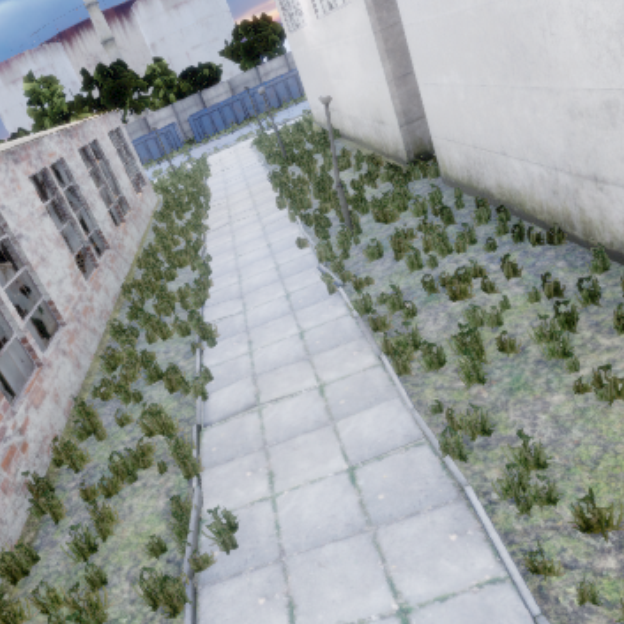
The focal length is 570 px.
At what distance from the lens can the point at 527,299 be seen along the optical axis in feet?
29.5

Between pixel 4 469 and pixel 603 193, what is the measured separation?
32.0 feet

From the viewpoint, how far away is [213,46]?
78868mm

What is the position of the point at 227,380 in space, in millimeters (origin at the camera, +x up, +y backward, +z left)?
(-1221, -9904, 1551)

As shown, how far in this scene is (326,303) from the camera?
11.4 m

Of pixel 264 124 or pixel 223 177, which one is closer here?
pixel 223 177

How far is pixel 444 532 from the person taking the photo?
5785 mm

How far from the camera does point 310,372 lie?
9251 millimetres

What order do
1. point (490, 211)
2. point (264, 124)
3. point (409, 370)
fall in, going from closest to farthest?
1. point (409, 370)
2. point (490, 211)
3. point (264, 124)

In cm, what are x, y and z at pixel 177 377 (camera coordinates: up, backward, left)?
(-119, -1007, 249)

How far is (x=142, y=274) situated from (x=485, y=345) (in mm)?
11214

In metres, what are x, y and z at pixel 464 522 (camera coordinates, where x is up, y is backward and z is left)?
(-2.09, -5.83, -1.46)

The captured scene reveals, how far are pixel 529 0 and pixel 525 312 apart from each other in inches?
176

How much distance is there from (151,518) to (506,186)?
29.9 ft

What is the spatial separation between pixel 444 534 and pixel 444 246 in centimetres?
669

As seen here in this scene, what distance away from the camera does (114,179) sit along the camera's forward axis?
22.5m

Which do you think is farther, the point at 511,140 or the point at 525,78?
the point at 511,140

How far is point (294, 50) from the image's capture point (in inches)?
1179

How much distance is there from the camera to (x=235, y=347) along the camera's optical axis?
1097 centimetres

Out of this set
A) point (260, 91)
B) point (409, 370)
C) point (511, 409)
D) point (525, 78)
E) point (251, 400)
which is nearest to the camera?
point (511, 409)

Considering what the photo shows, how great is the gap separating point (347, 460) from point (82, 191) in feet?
45.7

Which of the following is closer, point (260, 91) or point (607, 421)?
point (607, 421)

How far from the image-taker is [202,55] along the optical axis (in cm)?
7871
